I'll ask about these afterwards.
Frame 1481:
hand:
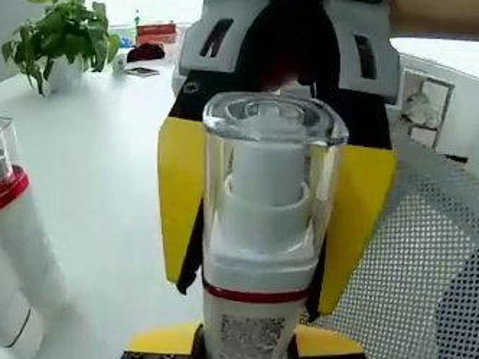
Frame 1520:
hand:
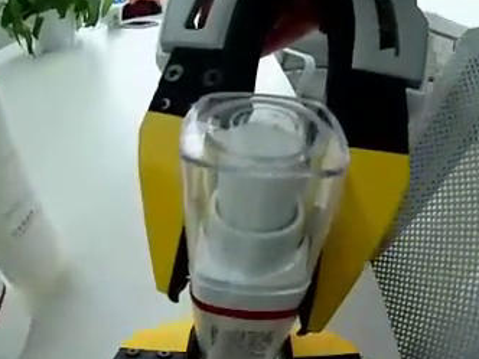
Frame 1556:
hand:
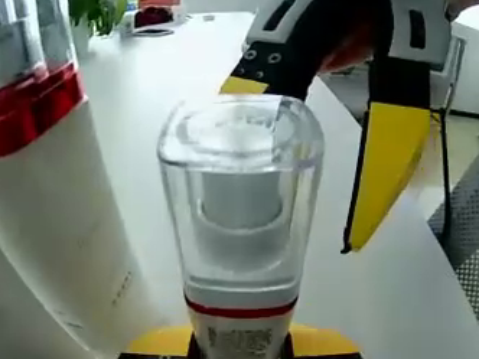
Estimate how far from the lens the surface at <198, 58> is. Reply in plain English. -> Relative to the camera, the surface at <198, 58> sits at a depth of 59cm.
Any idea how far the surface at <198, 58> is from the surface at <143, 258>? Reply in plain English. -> Measured point to point, the surface at <198, 58> and the surface at <143, 258> are 51cm apart.
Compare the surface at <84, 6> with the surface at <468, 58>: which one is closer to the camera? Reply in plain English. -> Between the surface at <84, 6> and the surface at <468, 58>, the one more in the foreground is the surface at <84, 6>.
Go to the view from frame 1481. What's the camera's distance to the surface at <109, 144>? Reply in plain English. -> The surface at <109, 144> lies at roughly 51cm from the camera.
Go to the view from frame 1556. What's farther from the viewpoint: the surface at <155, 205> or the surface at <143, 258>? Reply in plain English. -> Of the surface at <155, 205> and the surface at <143, 258>, the more distant from the viewpoint is the surface at <155, 205>.
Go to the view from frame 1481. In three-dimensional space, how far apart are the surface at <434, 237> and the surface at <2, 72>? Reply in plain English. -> As the crow flies, the surface at <434, 237> to the surface at <2, 72> is 319cm.
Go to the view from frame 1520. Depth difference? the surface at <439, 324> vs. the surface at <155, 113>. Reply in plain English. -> The distance from the camera to the surface at <439, 324> minus the distance to the surface at <155, 113> comes out to 5cm.
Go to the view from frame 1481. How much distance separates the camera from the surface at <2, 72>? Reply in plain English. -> The image puts the surface at <2, 72> at a depth of 208cm.
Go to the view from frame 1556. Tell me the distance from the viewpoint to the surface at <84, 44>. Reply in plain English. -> The distance between the camera and the surface at <84, 44> comes out to 74cm.
